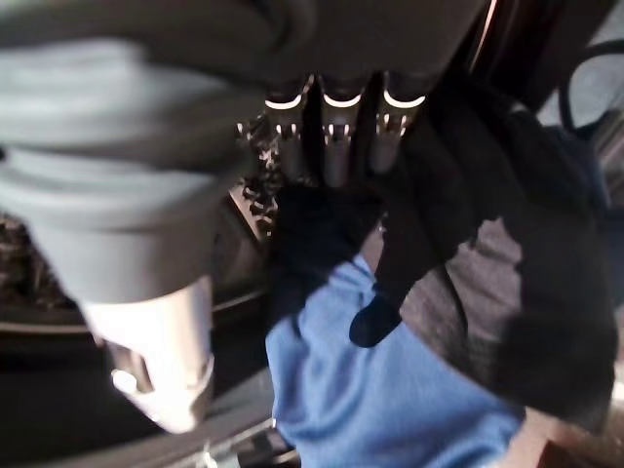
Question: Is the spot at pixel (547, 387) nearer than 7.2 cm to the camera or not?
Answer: nope

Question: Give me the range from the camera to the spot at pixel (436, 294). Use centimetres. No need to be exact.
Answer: 14 cm

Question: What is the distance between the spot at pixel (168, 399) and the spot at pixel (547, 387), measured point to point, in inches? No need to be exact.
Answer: 6 in

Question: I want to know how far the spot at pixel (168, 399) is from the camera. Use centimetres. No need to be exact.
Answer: 10 cm

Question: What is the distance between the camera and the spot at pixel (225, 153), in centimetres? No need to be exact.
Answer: 7 cm

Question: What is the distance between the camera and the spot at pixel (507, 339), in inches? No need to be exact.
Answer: 5 in

